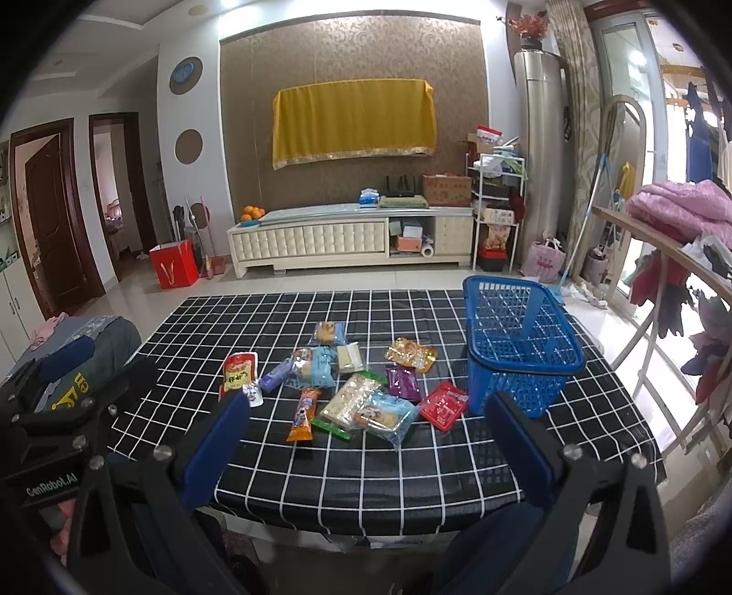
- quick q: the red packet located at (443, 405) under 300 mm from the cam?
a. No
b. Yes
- a.
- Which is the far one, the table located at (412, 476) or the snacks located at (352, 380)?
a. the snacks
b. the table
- a.
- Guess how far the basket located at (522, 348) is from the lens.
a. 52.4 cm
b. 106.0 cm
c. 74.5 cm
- a.
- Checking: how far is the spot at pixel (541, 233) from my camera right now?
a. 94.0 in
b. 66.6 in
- b.
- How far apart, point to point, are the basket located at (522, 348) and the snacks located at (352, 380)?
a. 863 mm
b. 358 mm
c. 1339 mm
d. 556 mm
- b.
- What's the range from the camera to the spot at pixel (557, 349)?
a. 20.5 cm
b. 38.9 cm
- b.
